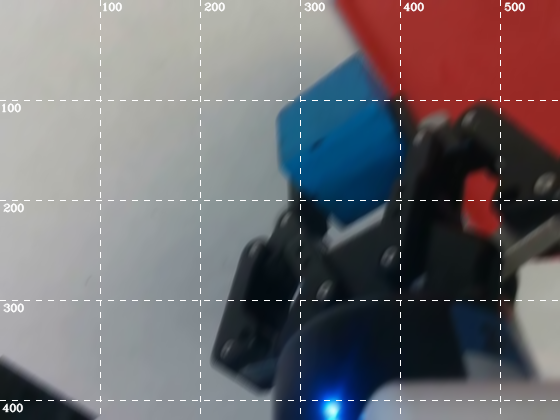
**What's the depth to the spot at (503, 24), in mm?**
358

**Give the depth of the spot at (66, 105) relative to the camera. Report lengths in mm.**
415

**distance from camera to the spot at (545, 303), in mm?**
523

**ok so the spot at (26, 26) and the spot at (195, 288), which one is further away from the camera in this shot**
spot at (195, 288)

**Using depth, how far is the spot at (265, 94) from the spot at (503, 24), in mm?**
170

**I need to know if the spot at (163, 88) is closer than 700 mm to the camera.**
yep

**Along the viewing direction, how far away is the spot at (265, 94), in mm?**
403

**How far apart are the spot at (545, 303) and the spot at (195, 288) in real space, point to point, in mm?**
343

